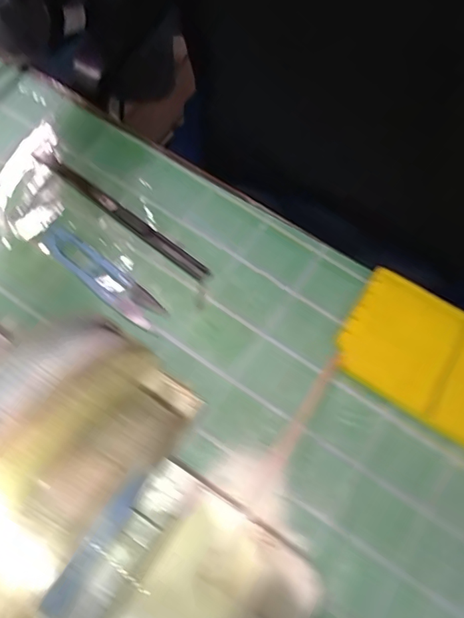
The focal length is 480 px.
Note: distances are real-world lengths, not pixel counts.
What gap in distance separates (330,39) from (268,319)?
0.287 m

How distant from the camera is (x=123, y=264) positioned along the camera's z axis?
1.090 feet

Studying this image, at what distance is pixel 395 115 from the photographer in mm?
440

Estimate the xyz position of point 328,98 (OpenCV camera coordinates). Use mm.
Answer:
(91, -199, 449)

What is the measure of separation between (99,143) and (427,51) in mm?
301

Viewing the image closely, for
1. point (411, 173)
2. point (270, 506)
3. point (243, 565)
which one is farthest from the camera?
point (411, 173)

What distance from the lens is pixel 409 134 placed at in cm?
43.6

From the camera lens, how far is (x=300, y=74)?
1.469 ft

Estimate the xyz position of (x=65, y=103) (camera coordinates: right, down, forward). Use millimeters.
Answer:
(-137, -169, 391)

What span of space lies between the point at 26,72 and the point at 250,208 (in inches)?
8.64

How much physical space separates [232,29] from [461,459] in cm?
40.1

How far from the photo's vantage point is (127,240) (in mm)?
339

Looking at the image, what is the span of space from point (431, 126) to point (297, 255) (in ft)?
0.646

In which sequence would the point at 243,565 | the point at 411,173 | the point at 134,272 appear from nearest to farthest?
the point at 243,565 < the point at 134,272 < the point at 411,173

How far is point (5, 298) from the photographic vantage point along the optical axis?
329 millimetres

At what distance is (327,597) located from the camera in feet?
0.857

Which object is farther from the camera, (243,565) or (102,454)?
(243,565)

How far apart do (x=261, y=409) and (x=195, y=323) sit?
73 millimetres

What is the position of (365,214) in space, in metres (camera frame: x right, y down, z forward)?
(0.123, -0.088, 0.441)

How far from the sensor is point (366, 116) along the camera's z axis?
44.6 centimetres

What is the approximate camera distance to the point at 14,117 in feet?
1.249

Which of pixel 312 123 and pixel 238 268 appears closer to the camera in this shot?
pixel 238 268

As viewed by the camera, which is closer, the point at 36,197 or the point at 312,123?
the point at 36,197
